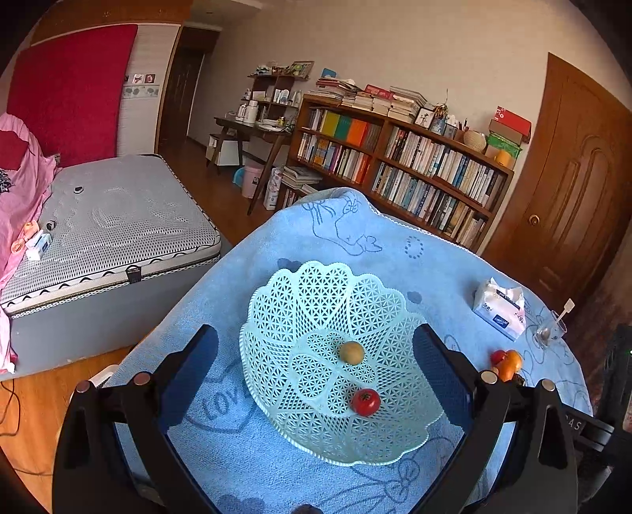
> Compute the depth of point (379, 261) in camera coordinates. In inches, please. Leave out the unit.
17
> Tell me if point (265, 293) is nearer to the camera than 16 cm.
no
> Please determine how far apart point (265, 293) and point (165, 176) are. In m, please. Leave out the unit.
1.68
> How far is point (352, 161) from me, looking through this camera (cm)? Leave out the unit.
161
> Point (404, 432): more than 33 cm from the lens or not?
no
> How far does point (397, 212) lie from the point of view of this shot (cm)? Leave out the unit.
142
